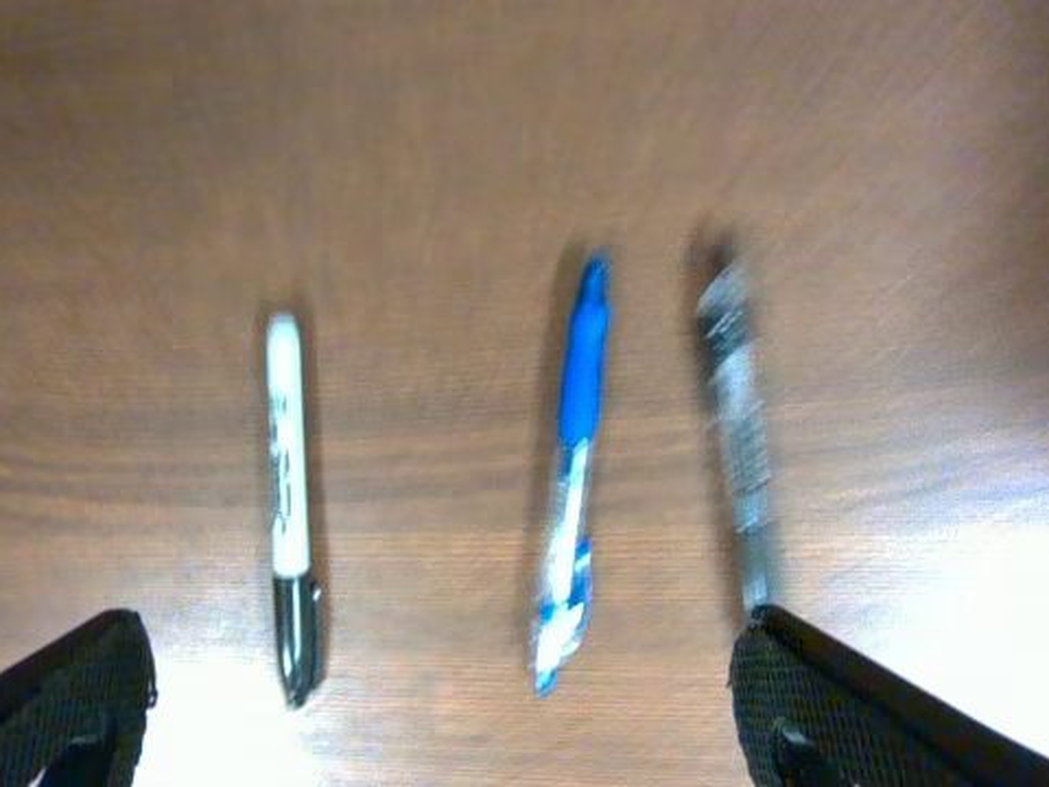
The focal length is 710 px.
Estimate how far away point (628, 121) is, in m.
0.212
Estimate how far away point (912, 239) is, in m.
0.206
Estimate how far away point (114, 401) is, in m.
0.250
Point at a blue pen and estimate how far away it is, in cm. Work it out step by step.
Location: (567, 580)
Endpoints: (553, 684), (604, 250)
Span in the image = √((604 - 553)² + (684 - 250)²) = 437 px
Actual span ≈ 14.5 cm
Depth = focal length · actual span / span in the image = 710 · 14.5 / 437 = 23.6 cm
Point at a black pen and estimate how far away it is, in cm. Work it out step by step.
Location: (293, 586)
Endpoints: (288, 313), (301, 704)
Span in the image = √((301 - 288)² + (704 - 313)²) = 391 px
Actual span ≈ 13.7 cm
Depth = focal length · actual span / span in the image = 710 · 13.7 / 391 = 24.9 cm
